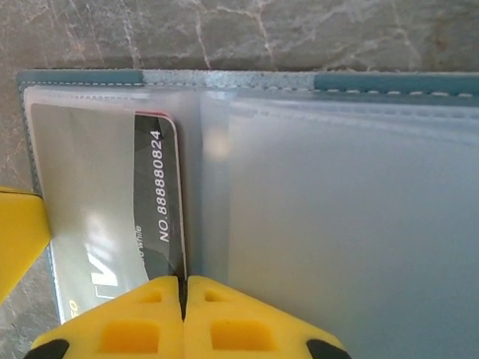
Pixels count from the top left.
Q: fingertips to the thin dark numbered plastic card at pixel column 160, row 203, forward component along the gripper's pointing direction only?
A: 6 mm
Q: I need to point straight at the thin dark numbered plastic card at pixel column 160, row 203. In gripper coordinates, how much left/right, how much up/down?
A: left 6 mm, up 22 mm
